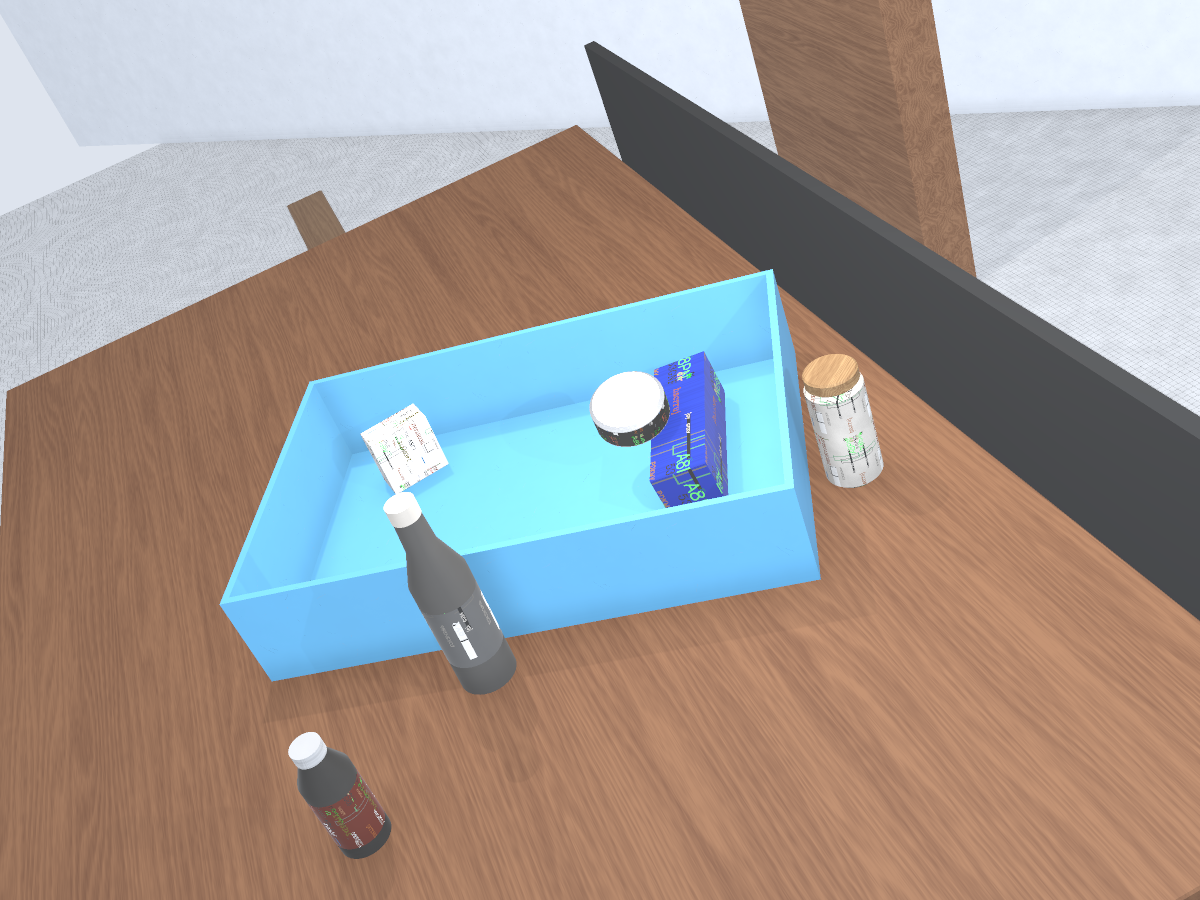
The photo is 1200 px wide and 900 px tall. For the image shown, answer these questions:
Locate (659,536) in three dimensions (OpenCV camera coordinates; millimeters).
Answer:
(57, 83, 1243)

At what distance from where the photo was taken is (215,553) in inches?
64.20

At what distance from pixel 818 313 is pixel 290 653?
87.2 centimetres

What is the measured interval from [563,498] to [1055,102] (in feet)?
7.771

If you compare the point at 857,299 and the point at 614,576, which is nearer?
the point at 614,576

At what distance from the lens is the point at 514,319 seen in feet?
6.105

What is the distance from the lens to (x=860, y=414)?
1.297m

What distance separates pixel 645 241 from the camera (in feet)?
6.305

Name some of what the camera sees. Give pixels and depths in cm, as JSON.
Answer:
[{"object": "bottle", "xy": [451, 601], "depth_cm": 121.4}]

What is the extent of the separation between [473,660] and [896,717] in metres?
0.405

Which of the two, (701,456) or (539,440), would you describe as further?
(539,440)

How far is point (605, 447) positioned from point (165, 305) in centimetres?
296.4

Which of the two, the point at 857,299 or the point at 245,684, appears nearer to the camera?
the point at 245,684

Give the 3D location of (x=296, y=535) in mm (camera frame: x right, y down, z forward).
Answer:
(-353, 100, 1510)

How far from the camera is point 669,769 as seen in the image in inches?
44.94

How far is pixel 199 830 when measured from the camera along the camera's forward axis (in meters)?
1.262

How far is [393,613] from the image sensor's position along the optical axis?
4.356 ft

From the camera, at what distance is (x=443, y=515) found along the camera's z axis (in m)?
1.537
